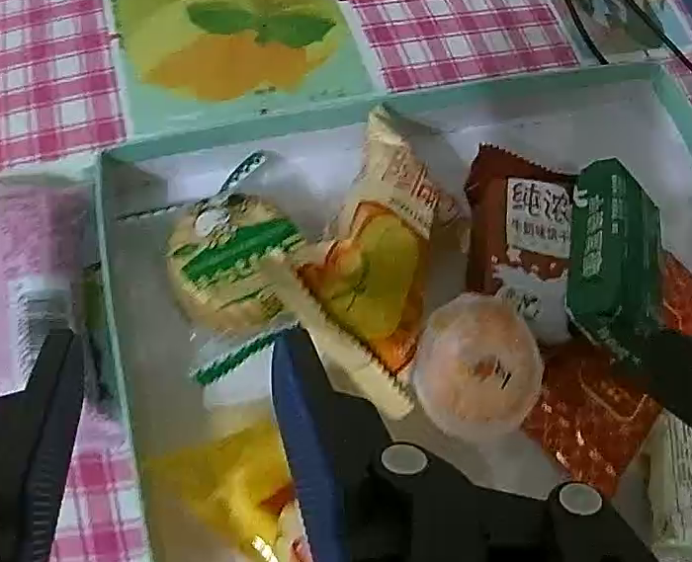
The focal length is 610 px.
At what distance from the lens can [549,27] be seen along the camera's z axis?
1.009 feet

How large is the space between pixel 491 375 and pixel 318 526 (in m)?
0.121

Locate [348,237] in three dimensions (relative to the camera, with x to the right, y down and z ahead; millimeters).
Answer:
(1, -13, 181)

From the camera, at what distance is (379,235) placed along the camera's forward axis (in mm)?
183

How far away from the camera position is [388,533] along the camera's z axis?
79 millimetres

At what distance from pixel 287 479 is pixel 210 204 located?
102 millimetres

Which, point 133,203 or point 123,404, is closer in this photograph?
point 123,404

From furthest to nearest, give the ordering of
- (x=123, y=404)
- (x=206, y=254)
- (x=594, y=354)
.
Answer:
(x=594, y=354) > (x=206, y=254) > (x=123, y=404)

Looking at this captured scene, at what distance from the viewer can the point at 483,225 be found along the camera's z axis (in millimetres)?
230

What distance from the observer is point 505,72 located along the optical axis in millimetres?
292

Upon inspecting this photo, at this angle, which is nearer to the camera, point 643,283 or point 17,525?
point 17,525

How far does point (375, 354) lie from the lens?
184 mm

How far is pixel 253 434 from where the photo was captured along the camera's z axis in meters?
0.179

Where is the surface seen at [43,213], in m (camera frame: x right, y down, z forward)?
(-0.105, -0.022, 0.192)

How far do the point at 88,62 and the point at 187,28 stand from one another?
0.165 ft

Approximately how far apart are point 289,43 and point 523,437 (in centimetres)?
20.1

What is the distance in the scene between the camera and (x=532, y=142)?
27.1cm

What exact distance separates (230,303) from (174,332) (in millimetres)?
28

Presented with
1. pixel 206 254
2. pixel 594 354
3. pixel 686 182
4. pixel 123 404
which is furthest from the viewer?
pixel 686 182

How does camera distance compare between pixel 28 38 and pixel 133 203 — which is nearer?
pixel 133 203

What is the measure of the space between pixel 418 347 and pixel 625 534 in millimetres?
120

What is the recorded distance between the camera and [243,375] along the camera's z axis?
0.207 meters

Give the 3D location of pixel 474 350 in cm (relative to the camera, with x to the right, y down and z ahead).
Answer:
(4.3, 2.3, 19.6)
